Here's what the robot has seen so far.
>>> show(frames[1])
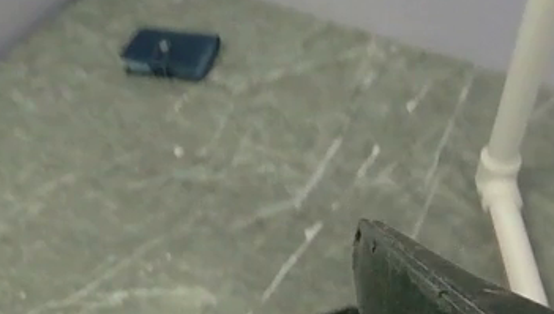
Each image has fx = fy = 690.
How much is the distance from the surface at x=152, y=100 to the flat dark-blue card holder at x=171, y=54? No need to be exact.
6cm
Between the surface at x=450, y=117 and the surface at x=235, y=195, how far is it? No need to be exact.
24cm
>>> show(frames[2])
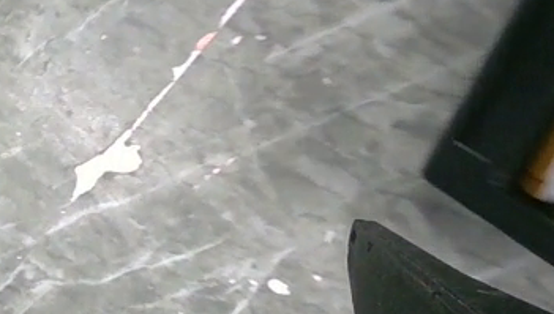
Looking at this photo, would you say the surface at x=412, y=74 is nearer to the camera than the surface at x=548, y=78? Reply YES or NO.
NO
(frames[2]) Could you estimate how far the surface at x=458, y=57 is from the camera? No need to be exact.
25cm
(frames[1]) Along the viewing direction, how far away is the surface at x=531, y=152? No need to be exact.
70cm
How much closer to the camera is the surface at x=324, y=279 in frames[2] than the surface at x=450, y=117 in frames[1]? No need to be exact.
47cm
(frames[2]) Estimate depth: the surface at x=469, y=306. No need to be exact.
10cm
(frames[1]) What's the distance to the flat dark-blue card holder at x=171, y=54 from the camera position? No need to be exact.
81cm
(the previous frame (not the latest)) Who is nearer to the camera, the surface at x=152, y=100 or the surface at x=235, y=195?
the surface at x=235, y=195
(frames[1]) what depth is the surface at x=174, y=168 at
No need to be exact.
72cm
